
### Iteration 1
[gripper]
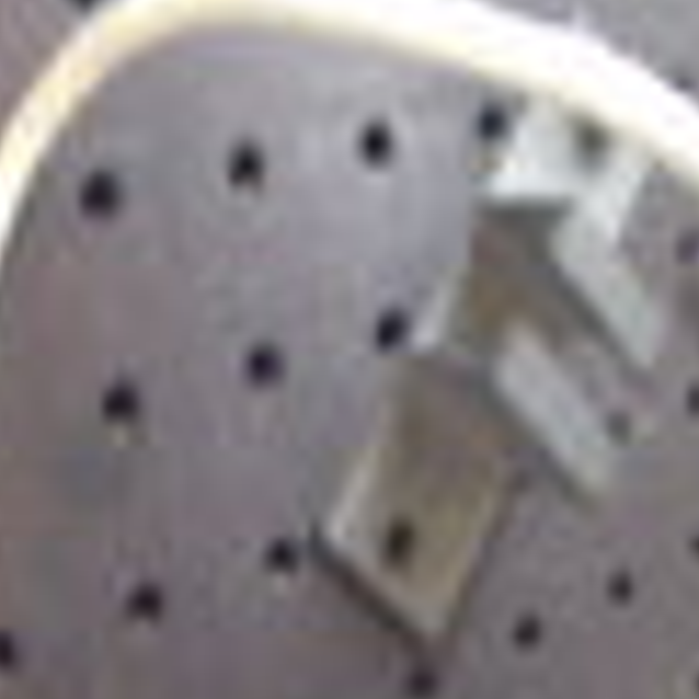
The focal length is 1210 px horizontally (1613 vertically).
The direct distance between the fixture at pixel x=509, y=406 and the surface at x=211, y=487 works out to 4.9cm.

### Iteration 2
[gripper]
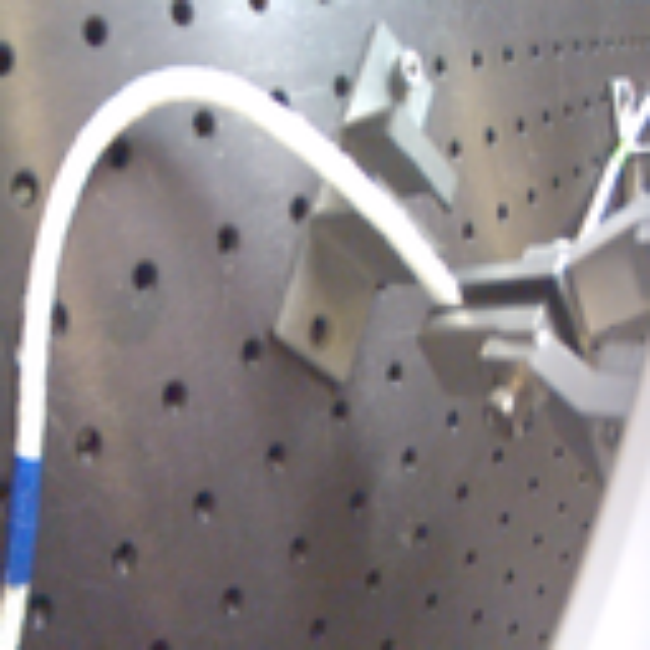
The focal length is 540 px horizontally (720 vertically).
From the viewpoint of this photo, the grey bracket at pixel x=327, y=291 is 16.1cm away.
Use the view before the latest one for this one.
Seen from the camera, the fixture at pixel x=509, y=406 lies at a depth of 19.2cm.
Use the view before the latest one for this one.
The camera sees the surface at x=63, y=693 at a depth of 18.5cm.
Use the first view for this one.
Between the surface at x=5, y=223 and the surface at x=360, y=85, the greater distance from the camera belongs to the surface at x=360, y=85.
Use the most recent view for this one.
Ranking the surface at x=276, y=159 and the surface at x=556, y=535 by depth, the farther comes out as the surface at x=556, y=535.
